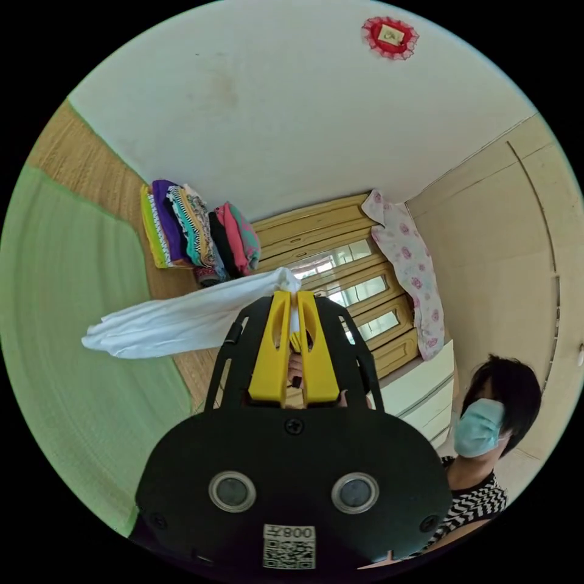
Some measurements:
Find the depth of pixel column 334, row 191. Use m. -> Looks like 1.378 metres.
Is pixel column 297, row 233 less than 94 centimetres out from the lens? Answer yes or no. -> No
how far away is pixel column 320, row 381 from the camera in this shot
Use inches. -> Looks like 2.6 inches.
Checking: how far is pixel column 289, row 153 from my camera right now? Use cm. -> Approximately 79.3 centimetres.
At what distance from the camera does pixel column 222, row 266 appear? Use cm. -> Around 101.6 centimetres.
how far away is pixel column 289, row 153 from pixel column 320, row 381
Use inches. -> Somewhere around 44.8 inches.
